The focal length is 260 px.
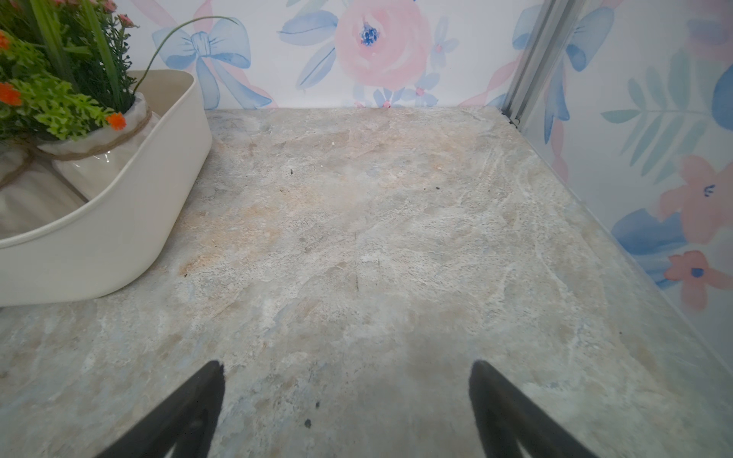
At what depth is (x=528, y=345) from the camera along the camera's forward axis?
18.8 cm

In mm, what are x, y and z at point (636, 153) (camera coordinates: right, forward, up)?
(326, 293, 80)

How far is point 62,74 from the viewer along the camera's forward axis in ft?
0.646

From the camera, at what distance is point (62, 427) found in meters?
0.156

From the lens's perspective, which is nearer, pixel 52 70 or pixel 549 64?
pixel 52 70

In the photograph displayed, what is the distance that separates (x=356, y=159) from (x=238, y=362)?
9.82 inches

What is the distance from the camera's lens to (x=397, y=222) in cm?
26.5

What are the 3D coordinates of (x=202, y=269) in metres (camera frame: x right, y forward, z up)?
(-0.132, 0.229, -0.033)

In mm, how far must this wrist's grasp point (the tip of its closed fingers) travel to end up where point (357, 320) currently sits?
106

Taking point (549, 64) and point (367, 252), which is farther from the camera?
point (549, 64)

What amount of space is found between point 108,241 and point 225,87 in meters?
0.361

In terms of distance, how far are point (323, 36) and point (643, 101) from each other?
1.350 feet

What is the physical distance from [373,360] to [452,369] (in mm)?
55

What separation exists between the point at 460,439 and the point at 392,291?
0.098 metres

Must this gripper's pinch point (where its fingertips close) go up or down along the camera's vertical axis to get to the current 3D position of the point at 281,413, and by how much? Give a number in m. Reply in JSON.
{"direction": "down", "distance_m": 0.058}

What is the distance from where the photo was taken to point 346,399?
167mm

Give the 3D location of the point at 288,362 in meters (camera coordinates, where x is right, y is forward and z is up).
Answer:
(-0.044, 0.181, -0.087)

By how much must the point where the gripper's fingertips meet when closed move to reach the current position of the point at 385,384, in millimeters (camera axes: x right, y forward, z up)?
(22, 77, -47)

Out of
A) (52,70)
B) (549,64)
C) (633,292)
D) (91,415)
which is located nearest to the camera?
(91,415)

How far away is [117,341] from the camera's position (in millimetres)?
189

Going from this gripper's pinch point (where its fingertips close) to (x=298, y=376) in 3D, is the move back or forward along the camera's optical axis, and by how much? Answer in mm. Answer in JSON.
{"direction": "forward", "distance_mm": 80}

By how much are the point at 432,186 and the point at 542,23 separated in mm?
309

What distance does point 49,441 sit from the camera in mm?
152

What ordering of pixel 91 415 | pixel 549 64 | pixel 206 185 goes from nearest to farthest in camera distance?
pixel 91 415, pixel 206 185, pixel 549 64

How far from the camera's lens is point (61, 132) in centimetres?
18.9

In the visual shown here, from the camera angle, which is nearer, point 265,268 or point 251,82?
point 265,268

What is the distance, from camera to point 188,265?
0.231m
